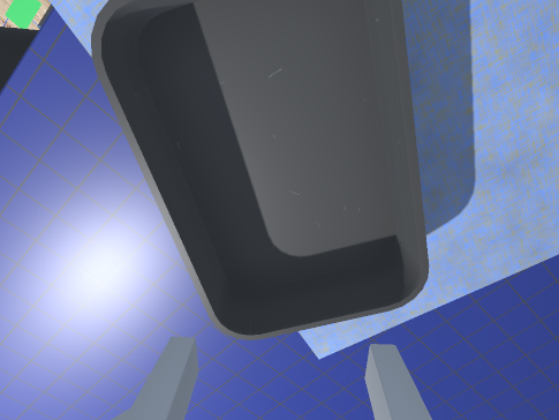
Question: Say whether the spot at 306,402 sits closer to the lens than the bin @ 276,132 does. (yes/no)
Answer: no

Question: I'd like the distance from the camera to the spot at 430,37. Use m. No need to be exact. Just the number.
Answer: 0.25

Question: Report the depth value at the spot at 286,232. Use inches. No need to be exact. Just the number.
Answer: 12

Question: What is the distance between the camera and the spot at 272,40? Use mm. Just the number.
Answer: 246

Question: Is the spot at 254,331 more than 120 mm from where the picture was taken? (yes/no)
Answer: yes

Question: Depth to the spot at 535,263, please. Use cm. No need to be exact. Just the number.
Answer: 33

